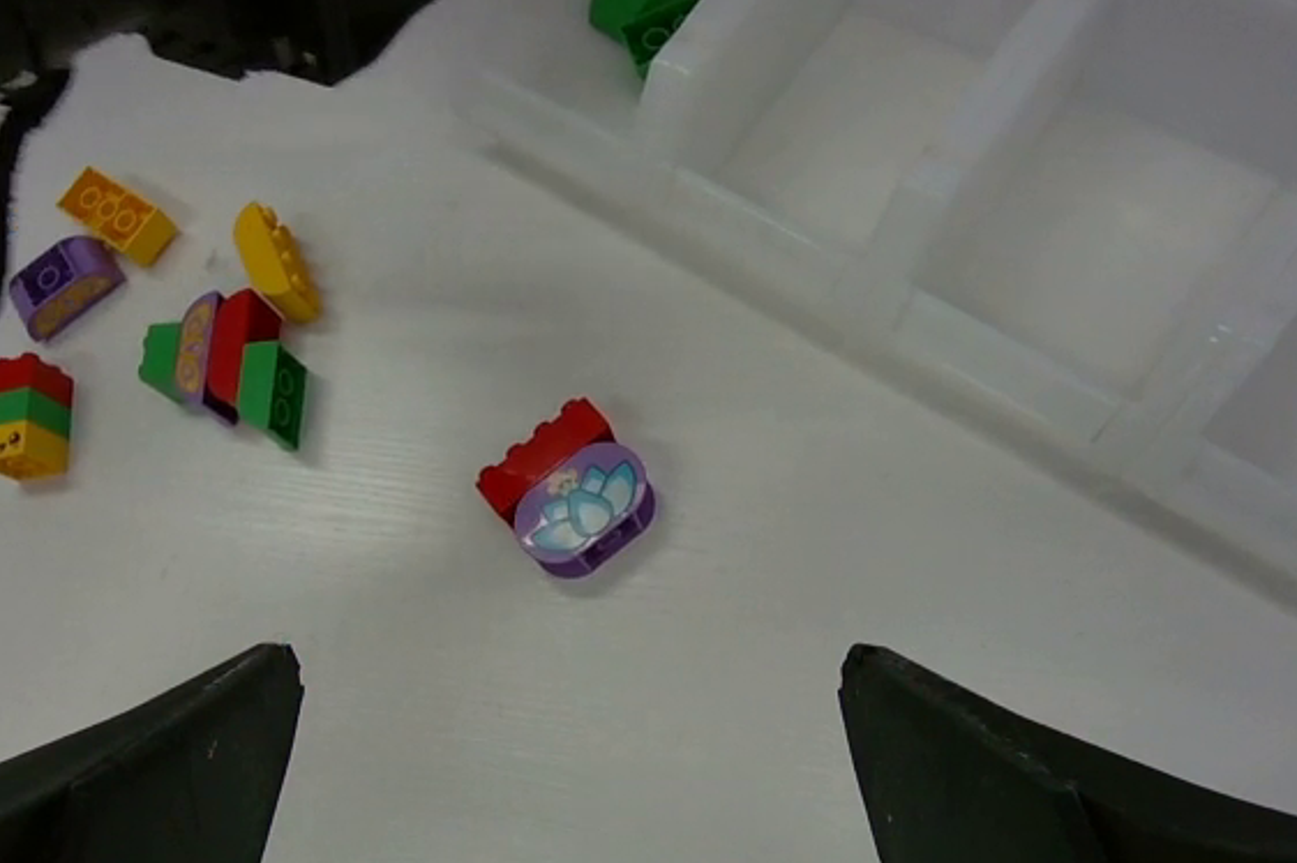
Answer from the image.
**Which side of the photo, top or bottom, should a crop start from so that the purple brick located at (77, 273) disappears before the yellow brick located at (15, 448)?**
top

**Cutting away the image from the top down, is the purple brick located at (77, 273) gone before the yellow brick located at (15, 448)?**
yes

